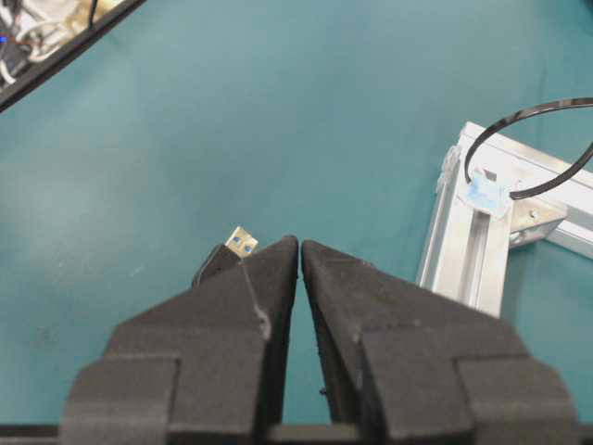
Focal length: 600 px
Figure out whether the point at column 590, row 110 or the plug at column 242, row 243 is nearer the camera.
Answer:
plug at column 242, row 243
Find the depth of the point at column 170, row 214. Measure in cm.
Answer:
26.4
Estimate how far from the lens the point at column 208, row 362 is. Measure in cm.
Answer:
8.2
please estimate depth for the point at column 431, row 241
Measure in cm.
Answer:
27.4
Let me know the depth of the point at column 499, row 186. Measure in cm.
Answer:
27.2
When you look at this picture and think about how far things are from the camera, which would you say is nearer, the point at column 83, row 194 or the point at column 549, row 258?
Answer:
point at column 83, row 194
